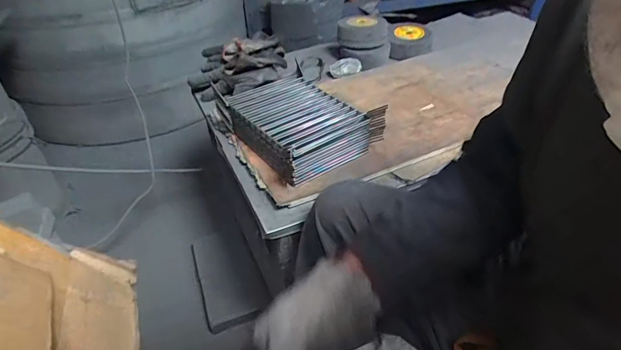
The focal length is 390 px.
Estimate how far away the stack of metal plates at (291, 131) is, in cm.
79.0
